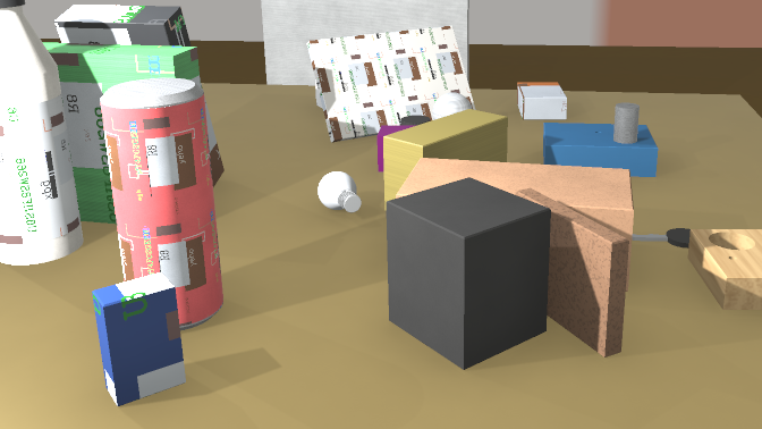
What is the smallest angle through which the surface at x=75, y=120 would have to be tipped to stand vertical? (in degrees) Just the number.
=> 0
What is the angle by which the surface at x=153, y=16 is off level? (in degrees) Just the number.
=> 18
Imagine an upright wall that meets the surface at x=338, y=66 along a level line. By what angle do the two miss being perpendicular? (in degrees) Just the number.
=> 60
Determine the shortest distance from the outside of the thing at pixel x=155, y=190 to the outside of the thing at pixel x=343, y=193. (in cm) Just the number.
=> 12.8
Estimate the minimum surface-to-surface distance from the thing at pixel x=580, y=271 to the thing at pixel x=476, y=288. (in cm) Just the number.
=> 1.1
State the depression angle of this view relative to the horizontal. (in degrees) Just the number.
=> 22
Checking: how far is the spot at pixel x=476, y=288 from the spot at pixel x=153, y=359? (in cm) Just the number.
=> 16.0
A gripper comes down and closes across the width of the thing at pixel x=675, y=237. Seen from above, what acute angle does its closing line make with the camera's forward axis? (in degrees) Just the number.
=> 10
